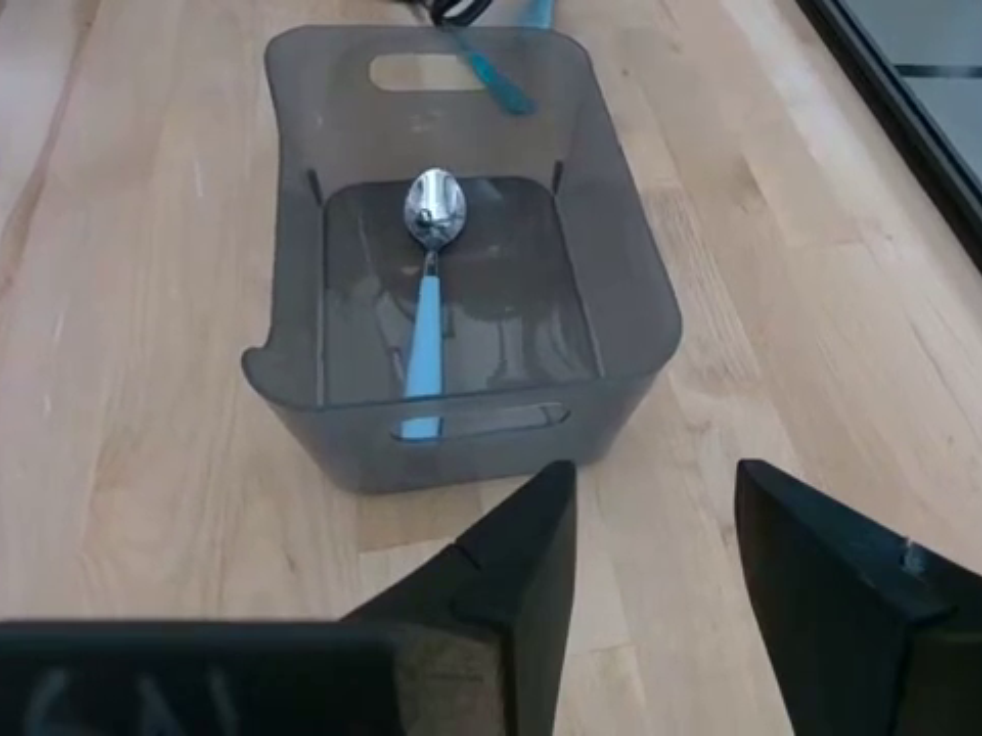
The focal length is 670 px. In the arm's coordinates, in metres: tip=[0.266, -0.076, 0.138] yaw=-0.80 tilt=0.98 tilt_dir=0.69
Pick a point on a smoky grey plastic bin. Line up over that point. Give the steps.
Smoky grey plastic bin: at (561, 324)
Going straight down, the gripper lands at: (567, 672)
Error right in the picture ≈ -0.007 m
Error up in the picture ≈ 0.153 m
Picture right, in the arm's axes = (cos(yaw), sin(yaw)) = (cos(-0.80), sin(-0.80)) = (0.697, -0.717)
Picture up, in the arm's axes = (-sin(yaw), cos(yaw)) = (0.717, 0.697)
Move = error right × picture right + error up × picture up = -0.007 × (0.697, -0.717) + 0.153 × (0.717, 0.697) = (0.105, 0.112) m
New position = tip + move = (0.266, -0.076) + (0.105, 0.112) = (0.371, 0.036) m
Distance to move = √(0.105² + 0.112²) = 0.154 m
Lined up before moving (within 0.02 m)? 0.154 ≥ 0.02, so no
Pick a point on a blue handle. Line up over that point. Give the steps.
Blue handle: at (420, 428)
Going straight down, the gripper lands at: (567, 672)
Error right in the picture ≈ -0.055 m
Error up in the picture ≈ 0.060 m
Picture right, in the arm's axes = (cos(yaw), sin(yaw)) = (cos(-0.80), sin(-0.80)) = (0.697, -0.717)
Picture up, in the arm's axes = (-sin(yaw), cos(yaw)) = (0.717, 0.697)
Move = error right × picture right + error up × picture up = -0.055 × (0.697, -0.717) + 0.060 × (0.717, 0.697) = (0.005, 0.081) m
New position = tip + move = (0.266, -0.076) + (0.005, 0.081) = (0.271, 0.005) m
Distance to move = √(0.005² + 0.081²) = 0.081 m
Lined up before moving (within 0.02 m)? 0.081 ≥ 0.02, so no
